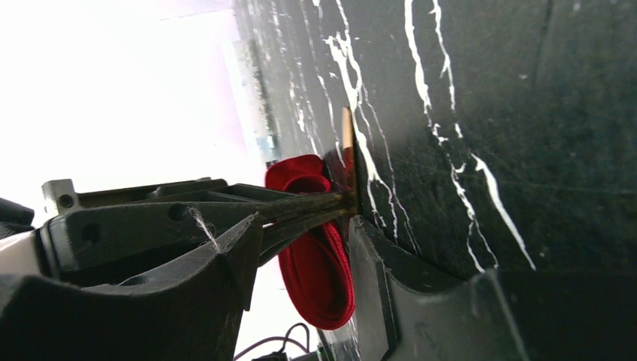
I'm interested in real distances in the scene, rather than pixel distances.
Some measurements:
Straight-line distance, point (285, 271) to point (54, 278): 11.7 centimetres.
The camera is separated from point (34, 76) by 73.2 centimetres.
Relative to the camera, point (54, 278) sits at a depth of 12.5 centimetres.
The camera depth at point (285, 271) is 20.7 centimetres.
From the viewpoint of this photo, point (466, 94) is 6.3 centimetres away.
The real-world distance between point (45, 116) and point (466, 94) is approximately 94.8 centimetres.
Point (284, 124) and point (34, 76) sit about 73.1 centimetres from each other.
